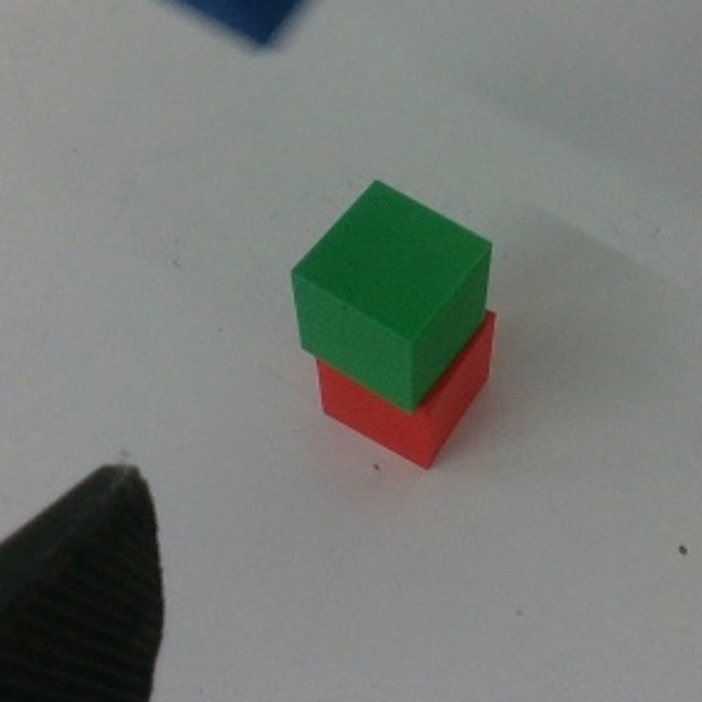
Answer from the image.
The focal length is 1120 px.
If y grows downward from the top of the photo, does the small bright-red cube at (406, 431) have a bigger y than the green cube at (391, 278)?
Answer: yes
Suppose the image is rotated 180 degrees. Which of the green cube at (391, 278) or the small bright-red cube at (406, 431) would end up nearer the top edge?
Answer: the small bright-red cube
